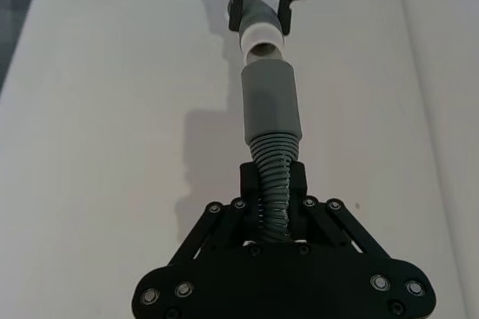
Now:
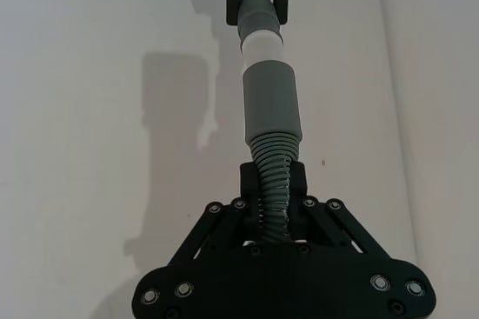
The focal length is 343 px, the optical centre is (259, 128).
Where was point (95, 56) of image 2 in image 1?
[147, 112]
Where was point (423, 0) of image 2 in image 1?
[456, 55]
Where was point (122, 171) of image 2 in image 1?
[165, 217]
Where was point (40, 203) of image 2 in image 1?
[91, 244]
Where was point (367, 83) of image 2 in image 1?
[402, 136]
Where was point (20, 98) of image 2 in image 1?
[82, 149]
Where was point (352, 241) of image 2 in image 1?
on the gripper
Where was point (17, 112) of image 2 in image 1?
[79, 161]
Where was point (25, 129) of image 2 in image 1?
[84, 176]
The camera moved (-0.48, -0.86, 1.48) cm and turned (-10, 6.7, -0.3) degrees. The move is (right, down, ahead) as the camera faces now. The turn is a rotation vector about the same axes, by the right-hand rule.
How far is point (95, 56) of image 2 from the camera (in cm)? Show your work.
Same point in image 1: (147, 112)
Lens distortion: small
Without the rotation = (147, 112) rotated by (10, -6.7, 0.3) degrees = (97, 48)
Parallax in y = 48 - 56 = -8 px, too small to triangulate
Estimated depth ≈ 24.6 cm
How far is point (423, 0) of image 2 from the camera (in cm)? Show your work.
Same point in image 1: (456, 55)
Lens distortion: small
Without the rotation = (456, 55) rotated by (10, -6.7, 0.3) degrees = (415, -3)
Parallax in x = 415 - 423 = -8 px, too small to triangulate
Estimated depth ≈ 45.6 cm
